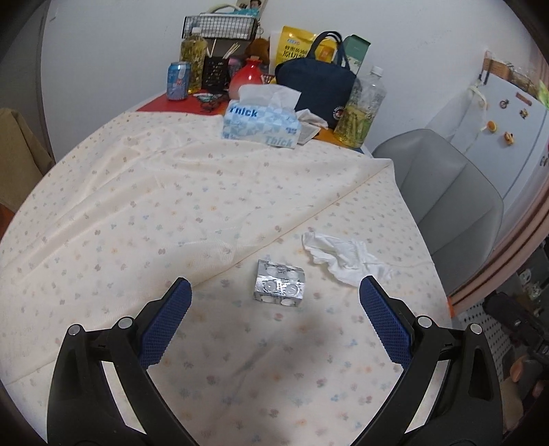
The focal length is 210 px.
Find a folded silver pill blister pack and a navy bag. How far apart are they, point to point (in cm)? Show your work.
Folded silver pill blister pack: at (280, 287), depth ≈ 16.7 cm
Navy bag: at (317, 86), depth ≈ 47.0 cm
Gap across the image ≈ 42.4 cm
Depth gap = 47.0 - 16.7 = 30.3 cm
Straight-line distance = √(gap across the image² + depth gap²) = √(42.4² + 30.3²) = 52.1 cm
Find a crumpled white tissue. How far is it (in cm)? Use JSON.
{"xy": [343, 259], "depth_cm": 20.1}
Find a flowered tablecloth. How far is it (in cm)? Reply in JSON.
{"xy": [137, 206], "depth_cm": 20.9}
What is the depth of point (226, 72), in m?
0.589
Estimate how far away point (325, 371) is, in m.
0.144
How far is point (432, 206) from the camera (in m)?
0.504
